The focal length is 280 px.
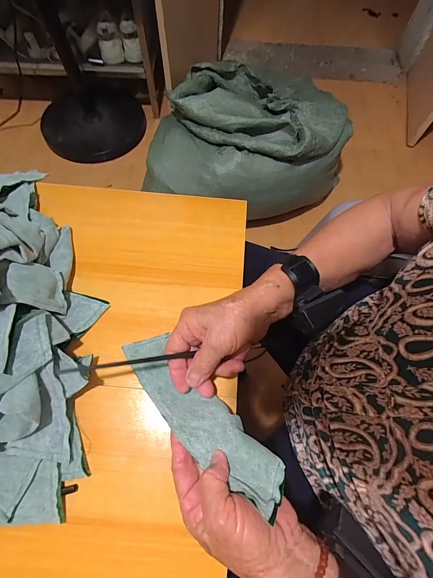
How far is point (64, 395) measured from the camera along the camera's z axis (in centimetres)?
31.4

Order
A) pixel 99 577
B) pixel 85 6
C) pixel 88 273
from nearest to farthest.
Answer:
pixel 99 577 < pixel 88 273 < pixel 85 6

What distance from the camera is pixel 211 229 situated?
434 millimetres

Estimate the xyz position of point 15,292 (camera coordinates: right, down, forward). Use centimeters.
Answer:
(-22.5, 0.4, 31.8)

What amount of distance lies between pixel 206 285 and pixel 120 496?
0.261 meters

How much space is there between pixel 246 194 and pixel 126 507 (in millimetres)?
799

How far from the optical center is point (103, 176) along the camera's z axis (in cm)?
111.1

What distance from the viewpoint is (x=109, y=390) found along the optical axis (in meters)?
0.339

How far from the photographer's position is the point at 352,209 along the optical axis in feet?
1.167

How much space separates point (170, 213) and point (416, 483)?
16.12 inches

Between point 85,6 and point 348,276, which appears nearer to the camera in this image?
point 348,276

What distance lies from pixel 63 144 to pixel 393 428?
4.447ft

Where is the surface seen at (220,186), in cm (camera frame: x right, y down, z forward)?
(1.2, -30.5, 84.1)

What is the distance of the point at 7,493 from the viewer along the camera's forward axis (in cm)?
28.7

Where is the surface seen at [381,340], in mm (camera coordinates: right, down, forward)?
(152, 47, 262)

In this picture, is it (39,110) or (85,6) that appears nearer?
(85,6)

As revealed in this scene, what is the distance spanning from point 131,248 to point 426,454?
0.389 metres

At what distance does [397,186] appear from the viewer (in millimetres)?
1321

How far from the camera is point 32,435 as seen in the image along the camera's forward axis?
0.308 metres

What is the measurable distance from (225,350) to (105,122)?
1269mm

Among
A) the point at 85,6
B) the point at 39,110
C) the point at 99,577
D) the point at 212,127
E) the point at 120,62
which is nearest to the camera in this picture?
the point at 99,577

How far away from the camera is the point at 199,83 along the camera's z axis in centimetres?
88.8

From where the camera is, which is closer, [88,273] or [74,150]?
[88,273]
